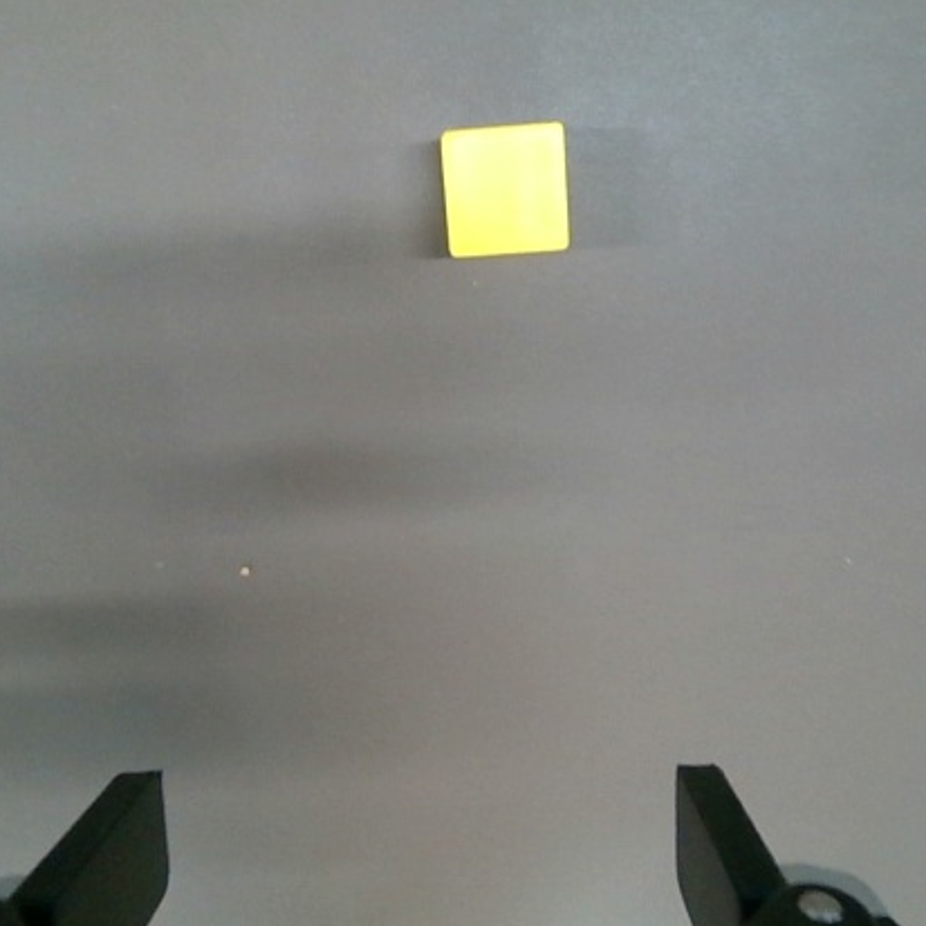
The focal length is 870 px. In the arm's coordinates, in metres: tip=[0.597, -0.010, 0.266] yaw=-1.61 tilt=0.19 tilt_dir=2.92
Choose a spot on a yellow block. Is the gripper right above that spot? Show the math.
Yellow block: pixel (505, 173)
Spot straight below the gripper: (469, 418)
Offset right in the picture ≈ 0.018 m
Offset up in the picture ≈ 0.114 m
Picture right, in the arm's axes = (cos(yaw), sin(yaw)) = (cos(-1.61), sin(-1.61)) = (-0.039, -0.999)
Picture up, in the arm's axes = (-sin(yaw), cos(yaw)) = (0.999, -0.039)
Move = offset right × picture right + offset up × picture up = 0.018 × (-0.039, -0.999) + 0.114 × (0.999, -0.039) = (0.113, -0.022) m
New position = tip + move = (0.597, -0.010) + (0.113, -0.022) = (0.710, -0.032) m
Length of the move = √(0.113² + (-0.022)²) = 0.115 m
Lined up (within 0.02 m)? 0.115 ≥ 0.02, so no
